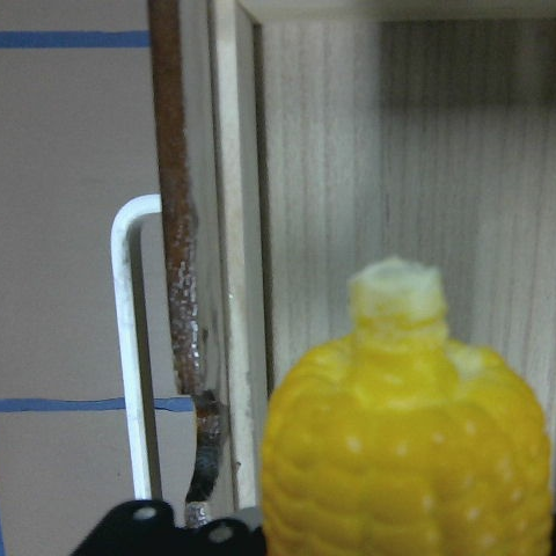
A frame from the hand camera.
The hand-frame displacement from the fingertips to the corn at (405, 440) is 0.0 inches right, 1.4 inches up and 2.3 inches back.
